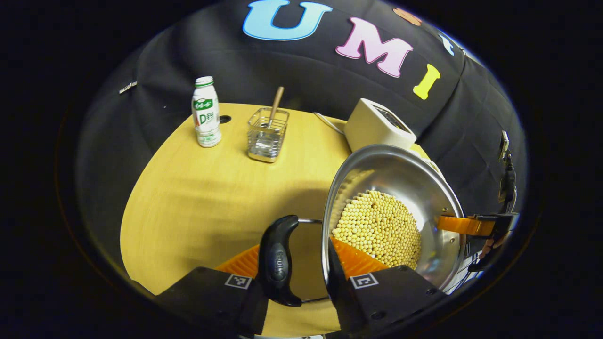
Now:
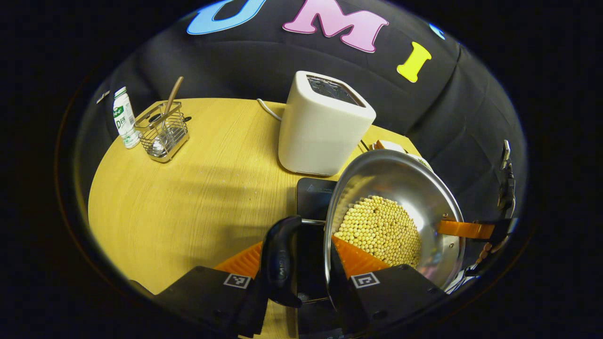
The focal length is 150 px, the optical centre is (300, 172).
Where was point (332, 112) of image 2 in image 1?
[401, 138]
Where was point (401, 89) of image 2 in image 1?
[414, 106]
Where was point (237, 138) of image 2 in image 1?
[322, 146]
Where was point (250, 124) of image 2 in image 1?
[323, 135]
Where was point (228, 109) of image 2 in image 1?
[297, 120]
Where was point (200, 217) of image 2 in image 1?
hidden
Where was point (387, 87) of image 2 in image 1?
[404, 105]
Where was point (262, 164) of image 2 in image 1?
hidden
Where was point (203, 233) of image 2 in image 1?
hidden
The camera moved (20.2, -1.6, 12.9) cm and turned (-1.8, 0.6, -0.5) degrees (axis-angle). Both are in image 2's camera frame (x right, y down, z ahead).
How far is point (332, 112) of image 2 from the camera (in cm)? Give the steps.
In image 1: (401, 138)
Lens distortion: too large to triangulate
Depth ≈ 16.9 cm
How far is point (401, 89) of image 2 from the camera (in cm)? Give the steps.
In image 1: (414, 106)
Lens distortion: too large to triangulate
Depth ≈ 48.3 cm
